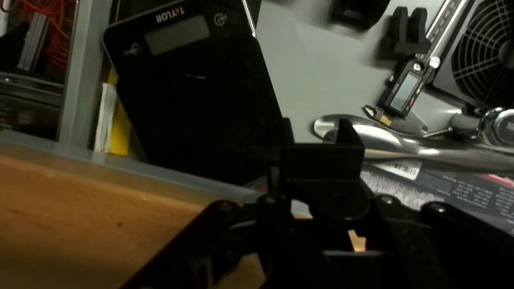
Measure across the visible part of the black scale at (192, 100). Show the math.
Physical size ≈ 15.3 cm
Edges: (128, 119), (268, 74)
Size in pixels = √((268 − 128)² + (119 − 74)²) = 147 px
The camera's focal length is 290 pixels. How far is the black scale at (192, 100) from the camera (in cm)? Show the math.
Distance = focal length × physical size / size in pixels = 290 × 15.3 / 147 = 30.2 cm
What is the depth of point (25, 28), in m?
1.079
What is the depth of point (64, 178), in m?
0.197
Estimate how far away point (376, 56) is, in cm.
31.9
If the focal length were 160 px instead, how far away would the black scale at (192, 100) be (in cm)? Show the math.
Distance = focal length × physical size / size in pixels = 160 × 15.3 / 147 = 16.7 cm
